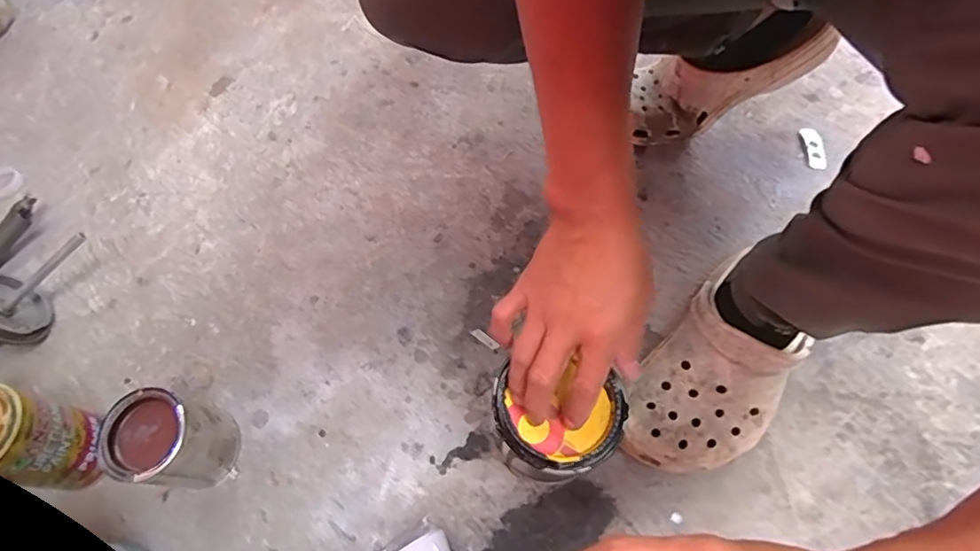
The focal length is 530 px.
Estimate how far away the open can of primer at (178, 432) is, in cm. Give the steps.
Endpoints: (98, 440), (241, 439)
Real size ≈ 12.6 cm
Apparent size = √((241 − 98)² + (440 − 439)²) = 143 px
Distance = focal length × real size / apparent size = 530 × 12.6 / 143 = 46.7 cm
